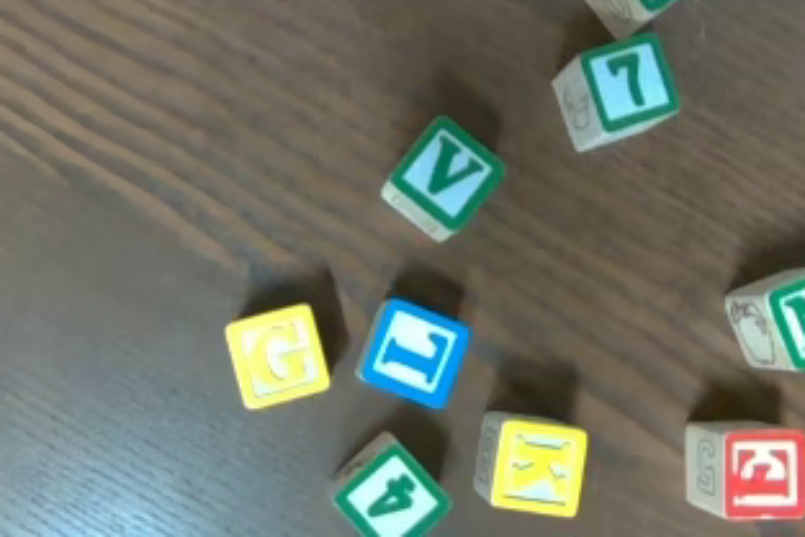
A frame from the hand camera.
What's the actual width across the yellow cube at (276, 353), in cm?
3.0 cm
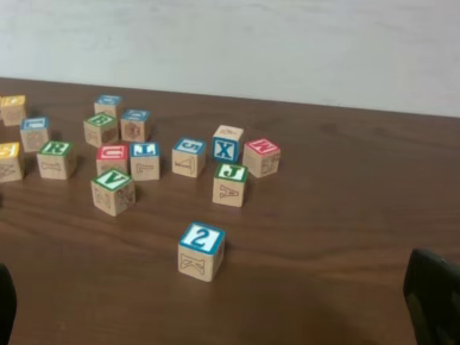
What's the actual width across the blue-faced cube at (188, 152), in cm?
3.5 cm
